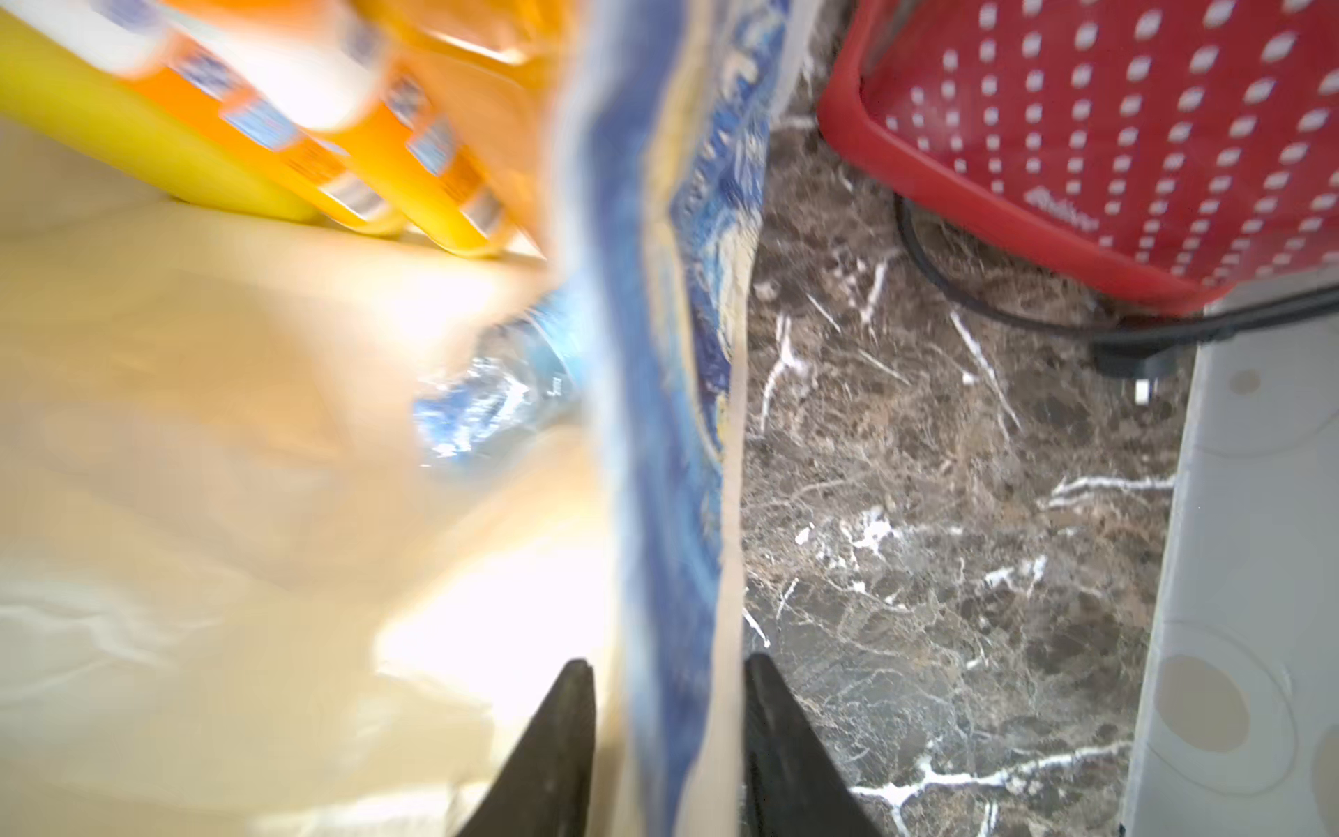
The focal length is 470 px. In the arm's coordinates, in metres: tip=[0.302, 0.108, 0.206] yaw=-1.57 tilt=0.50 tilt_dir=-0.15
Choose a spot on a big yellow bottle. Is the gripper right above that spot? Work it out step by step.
Big yellow bottle: at (318, 59)
Going straight down, the gripper lands at: (644, 513)
Gap right in the picture ≈ -0.088 m
Gap up in the picture ≈ 0.135 m
Picture right, in the arm's axes = (cos(yaw), sin(yaw)) = (cos(-1.57), sin(-1.57)) = (0.001, -1.000)
Picture up, in the arm's axes = (-sin(yaw), cos(yaw)) = (1.000, 0.001)
Move = gap right × picture right + gap up × picture up = -0.088 × (0.001, -1.000) + 0.135 × (1.000, 0.001) = (0.135, 0.088) m
Goal = tip + move = (0.302, 0.108) + (0.135, 0.088) = (0.437, 0.196) m
Distance to move = √(0.135² + 0.088²) = 0.161 m
Lined up (within 0.02 m)? 0.161 ≥ 0.02, so no
